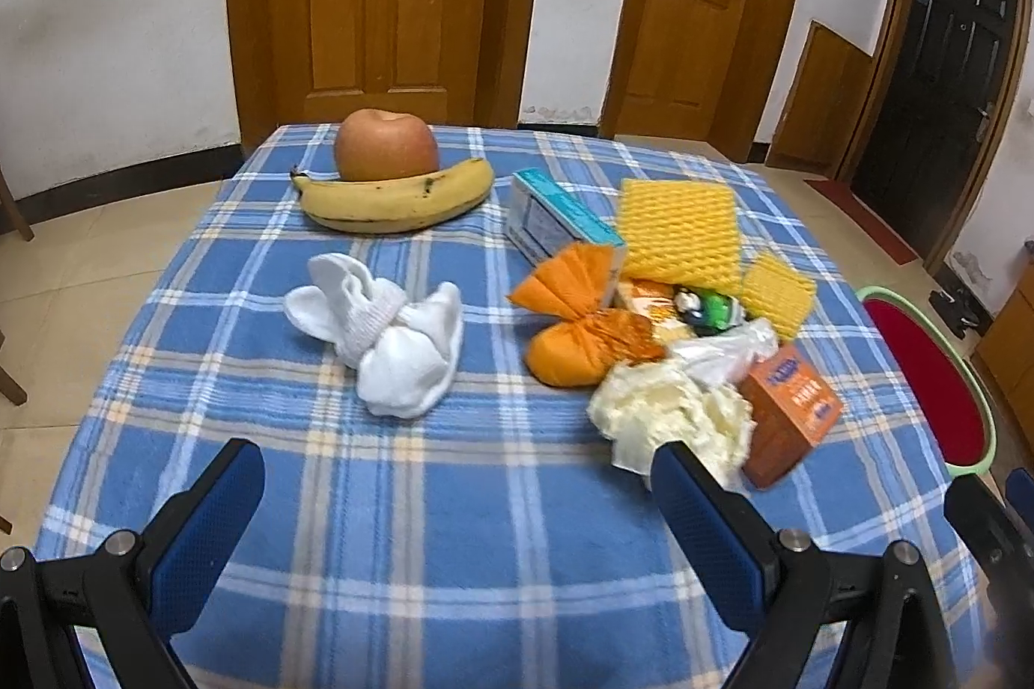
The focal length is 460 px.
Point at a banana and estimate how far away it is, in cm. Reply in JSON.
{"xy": [418, 202], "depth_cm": 28.6}
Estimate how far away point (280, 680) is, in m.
0.115
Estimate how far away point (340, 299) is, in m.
0.200
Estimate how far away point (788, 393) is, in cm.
16.9
